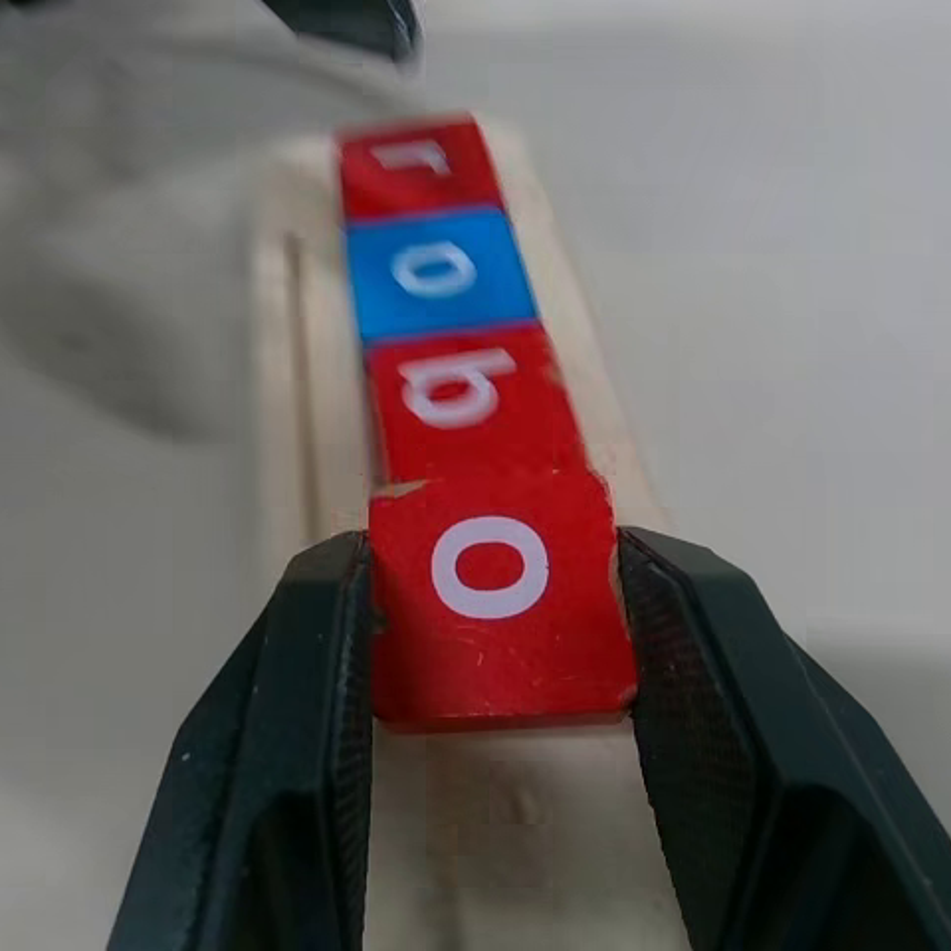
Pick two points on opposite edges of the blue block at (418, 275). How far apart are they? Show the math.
Actual span ≈ 2.9 cm
Endpoints: (353, 285), (522, 261)
Apparent span = √((522 − 353)² + (285 − 261)²) = 171 px
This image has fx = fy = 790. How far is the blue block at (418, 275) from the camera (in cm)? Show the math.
Distance from the camera = focal length × actual span / apparent span = 790 × 2.9 / 171 = 13.4 cm
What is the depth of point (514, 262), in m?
0.135
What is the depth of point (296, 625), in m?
0.073
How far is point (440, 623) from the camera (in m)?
0.092
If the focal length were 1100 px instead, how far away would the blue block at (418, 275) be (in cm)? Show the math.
Distance from the camera = focal length × actual span / apparent span = 1100 × 2.9 / 171 = 18.7 cm
